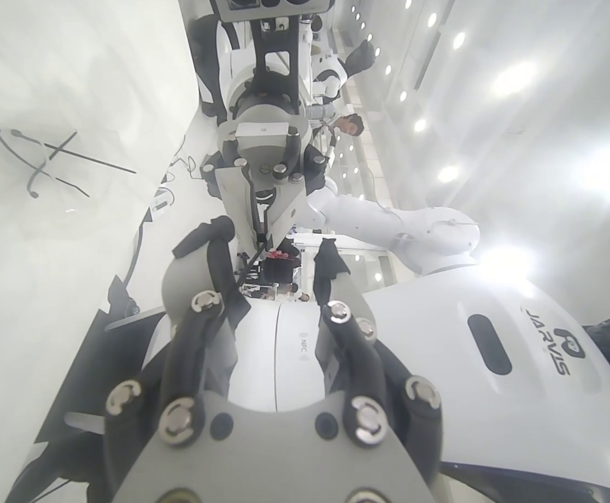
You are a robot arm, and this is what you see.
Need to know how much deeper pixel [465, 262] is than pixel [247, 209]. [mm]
309 mm.
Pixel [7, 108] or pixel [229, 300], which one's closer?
Pixel [229, 300].
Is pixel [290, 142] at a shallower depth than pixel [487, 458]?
Yes.
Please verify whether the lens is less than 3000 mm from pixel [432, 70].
No.
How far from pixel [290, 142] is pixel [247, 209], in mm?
65 mm.
